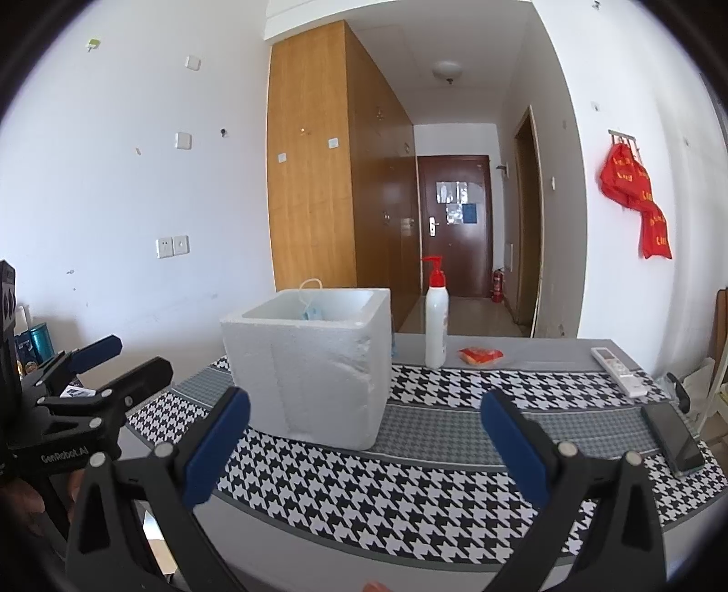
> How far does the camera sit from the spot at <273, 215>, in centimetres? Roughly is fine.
It's 166 cm away.
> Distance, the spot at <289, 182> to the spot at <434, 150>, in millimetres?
I get 2754 mm.
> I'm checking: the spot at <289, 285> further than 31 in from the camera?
yes
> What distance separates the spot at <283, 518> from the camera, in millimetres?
It's about 208 mm away.
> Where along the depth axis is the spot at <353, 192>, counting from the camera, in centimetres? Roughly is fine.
I'd say 149 cm.
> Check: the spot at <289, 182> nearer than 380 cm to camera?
yes
